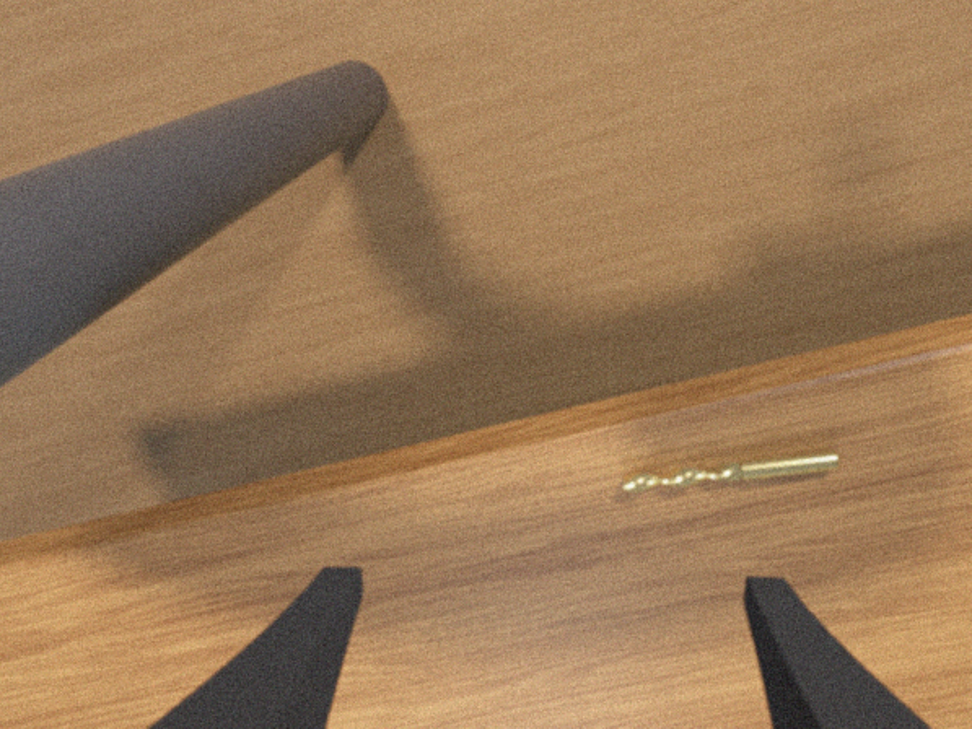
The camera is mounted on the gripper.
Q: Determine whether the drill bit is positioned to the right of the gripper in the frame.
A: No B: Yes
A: B
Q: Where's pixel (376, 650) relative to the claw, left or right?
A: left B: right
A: A
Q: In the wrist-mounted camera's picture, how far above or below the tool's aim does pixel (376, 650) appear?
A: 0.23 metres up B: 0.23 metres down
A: B
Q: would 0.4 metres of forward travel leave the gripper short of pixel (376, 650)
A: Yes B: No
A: B
